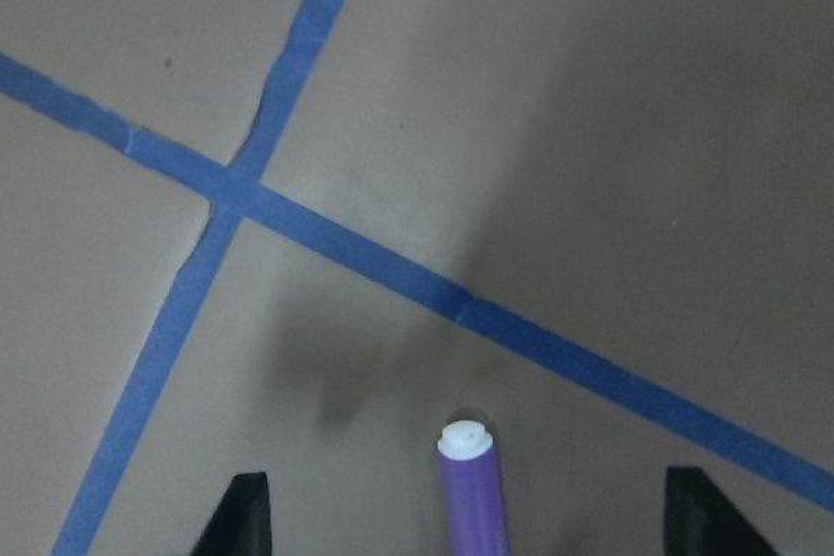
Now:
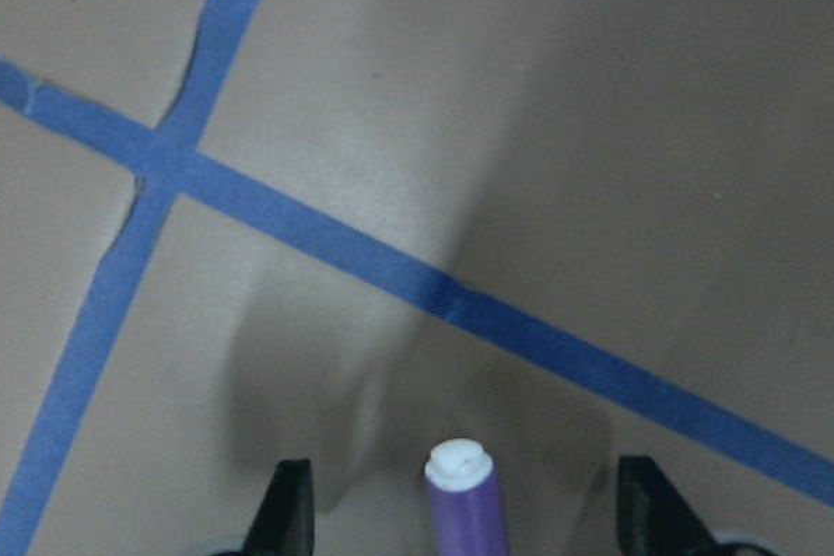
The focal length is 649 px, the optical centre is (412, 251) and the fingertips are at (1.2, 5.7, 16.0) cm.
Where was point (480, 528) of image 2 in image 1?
[482, 491]
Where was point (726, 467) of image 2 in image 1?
[688, 449]
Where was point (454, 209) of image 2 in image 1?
[463, 232]
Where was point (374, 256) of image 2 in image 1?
[398, 269]
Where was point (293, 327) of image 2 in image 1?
[331, 325]
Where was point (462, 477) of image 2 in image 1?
[467, 450]
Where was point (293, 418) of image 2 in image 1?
[330, 399]
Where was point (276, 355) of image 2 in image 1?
[317, 348]
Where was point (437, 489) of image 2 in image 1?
[446, 458]
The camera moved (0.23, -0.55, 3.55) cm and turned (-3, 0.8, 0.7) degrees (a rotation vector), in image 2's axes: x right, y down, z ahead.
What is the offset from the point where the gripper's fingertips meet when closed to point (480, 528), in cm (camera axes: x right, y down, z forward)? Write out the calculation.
Match in image 1: (482, 491)
Lens distortion: small
With the camera's turn undone = (482, 491) rotated by (3, -0.8, -0.7) degrees = (474, 452)
Shift in y = 452 − 528 = -76 px
Pixels from centre = 452 − 251 = 201 px
Depth = (focal length × move down − pixels from centre × move ahead) ÷ shift = (649 × (-0.55) − 201 × 3.55) ÷ (-76) = (-356.95 − 713.55) ÷ (-76) = -1070.5 ÷ (-76) = 14.1 cm
Right of the camera = (x − centre x) × depth ÷ focal length = (480 − 412) × 14.1 ÷ 649 = 1.5 cm
Down from the camera = (y − centre y) × depth ÷ focal length = (528 − 251) × 14.1 ÷ 649 = 6.0 cm
Offset = (right, down, depth) − fingertips = (1.5, 6.0, 14.1) − (1.2, 5.7, 16.0) = (0.3, 0.3, -1.9) cm
Between the fingers? yes
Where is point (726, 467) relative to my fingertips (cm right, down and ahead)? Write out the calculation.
Match in image 1: (688, 449)
Lens distortion: small
With the camera's turn undone = (688, 449) rotated by (3, -0.8, -0.7) degrees = (676, 408)
Shift in y = 408 − 467 = -59 px
Pixels from centre = 408 − 251 = 157 px
Depth = (focal length × move down − pixels from centre × move ahead) ÷ shift = (649 × (-0.55) − 157 × 3.55) ÷ (-59) = (-356.95 − 557.35) ÷ (-59) = -914.3 ÷ (-59) = 15.5 cm
Right of the camera = (x − centre x) × depth ÷ focal length = (726 − 412) × 15.5 ÷ 649 = 7.5 cm
Down from the camera = (y − centre y) × depth ÷ focal length = (467 − 251) × 15.5 ÷ 649 = 5.2 cm
Offset = (right, down, depth) − fingertips = (7.5, 5.2, 15.5) − (1.2, 5.7, 16.0) = (6.3, -0.5, -0.5) cm
Between the fingers? no
